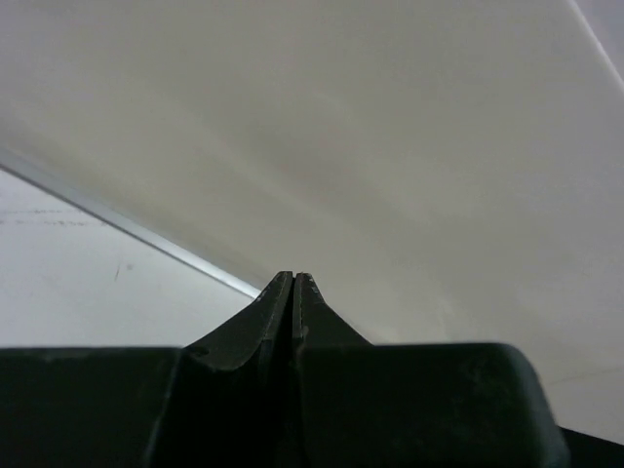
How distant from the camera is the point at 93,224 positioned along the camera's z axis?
527mm

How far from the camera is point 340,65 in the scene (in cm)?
35.8

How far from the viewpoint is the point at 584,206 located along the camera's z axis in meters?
0.442

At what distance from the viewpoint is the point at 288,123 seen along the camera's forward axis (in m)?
0.413

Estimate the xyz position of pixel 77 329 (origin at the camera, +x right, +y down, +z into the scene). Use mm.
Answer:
(-275, 108, 456)

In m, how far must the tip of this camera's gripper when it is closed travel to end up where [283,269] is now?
0.472

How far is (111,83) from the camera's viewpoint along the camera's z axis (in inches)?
16.00

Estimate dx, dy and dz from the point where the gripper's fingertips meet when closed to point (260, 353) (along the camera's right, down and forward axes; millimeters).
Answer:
(-4, 5, -77)

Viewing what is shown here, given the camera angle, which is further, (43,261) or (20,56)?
(43,261)

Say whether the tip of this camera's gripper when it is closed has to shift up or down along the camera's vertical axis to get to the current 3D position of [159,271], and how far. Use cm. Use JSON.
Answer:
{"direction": "down", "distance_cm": 3.1}

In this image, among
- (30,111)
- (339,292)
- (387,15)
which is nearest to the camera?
(387,15)

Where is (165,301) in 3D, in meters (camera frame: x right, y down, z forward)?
(-0.201, 0.090, 0.545)

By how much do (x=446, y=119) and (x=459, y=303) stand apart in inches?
13.82

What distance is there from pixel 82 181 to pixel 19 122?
10.0cm

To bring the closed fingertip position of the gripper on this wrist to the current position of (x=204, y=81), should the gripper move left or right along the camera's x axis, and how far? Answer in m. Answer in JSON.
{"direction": "left", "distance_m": 0.099}

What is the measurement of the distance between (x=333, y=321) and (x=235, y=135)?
1.243 feet

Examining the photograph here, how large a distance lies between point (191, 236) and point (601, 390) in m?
0.829

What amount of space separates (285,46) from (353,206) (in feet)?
0.696

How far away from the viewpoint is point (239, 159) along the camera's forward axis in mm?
459

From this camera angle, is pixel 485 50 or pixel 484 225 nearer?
pixel 485 50

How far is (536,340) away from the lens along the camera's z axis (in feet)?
2.229

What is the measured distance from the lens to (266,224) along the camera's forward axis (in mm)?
542

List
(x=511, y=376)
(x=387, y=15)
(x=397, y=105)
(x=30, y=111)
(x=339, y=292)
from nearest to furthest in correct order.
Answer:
(x=511, y=376), (x=387, y=15), (x=397, y=105), (x=30, y=111), (x=339, y=292)

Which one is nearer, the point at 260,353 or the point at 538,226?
the point at 260,353

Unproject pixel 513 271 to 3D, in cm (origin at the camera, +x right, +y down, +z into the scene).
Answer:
(30.2, 4.6, 54.6)

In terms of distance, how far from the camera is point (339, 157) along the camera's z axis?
0.437 metres

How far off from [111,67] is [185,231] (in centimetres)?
25.3
